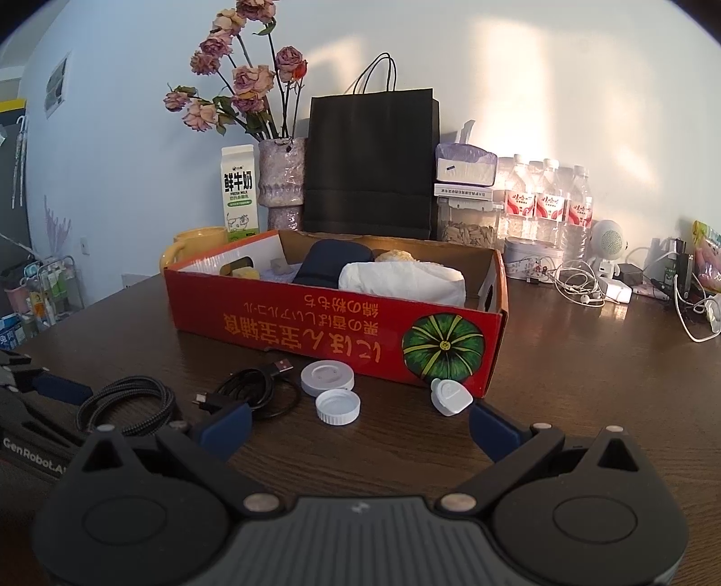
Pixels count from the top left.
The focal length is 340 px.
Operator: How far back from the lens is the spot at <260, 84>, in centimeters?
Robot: About 48.7 centimeters
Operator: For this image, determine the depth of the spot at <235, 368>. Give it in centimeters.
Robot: About 27.4 centimeters
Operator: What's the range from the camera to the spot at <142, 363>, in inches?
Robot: About 10.8 inches
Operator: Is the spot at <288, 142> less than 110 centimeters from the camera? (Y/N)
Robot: Y
